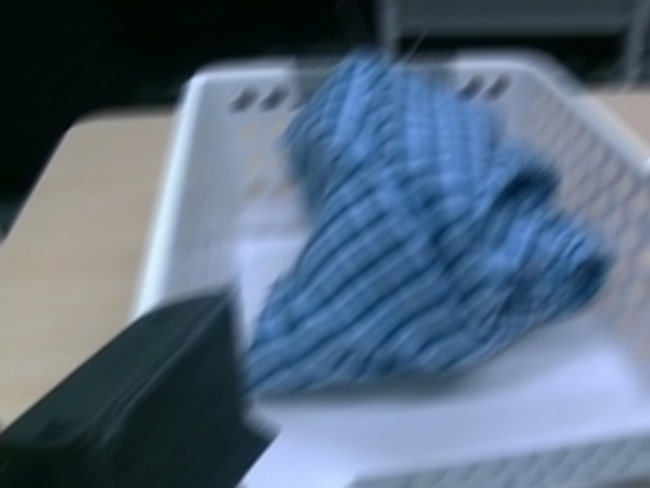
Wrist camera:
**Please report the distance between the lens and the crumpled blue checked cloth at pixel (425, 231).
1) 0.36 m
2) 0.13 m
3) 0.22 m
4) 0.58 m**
3)

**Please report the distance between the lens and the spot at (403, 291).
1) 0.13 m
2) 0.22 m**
2)

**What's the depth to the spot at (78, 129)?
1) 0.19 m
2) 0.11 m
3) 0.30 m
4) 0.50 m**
4)

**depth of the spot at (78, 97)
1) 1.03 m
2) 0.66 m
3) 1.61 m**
3)

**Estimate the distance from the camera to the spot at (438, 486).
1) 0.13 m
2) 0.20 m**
1)

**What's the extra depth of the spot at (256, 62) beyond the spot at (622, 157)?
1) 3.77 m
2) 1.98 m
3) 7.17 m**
2)

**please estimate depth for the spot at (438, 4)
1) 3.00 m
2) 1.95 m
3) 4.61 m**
2)

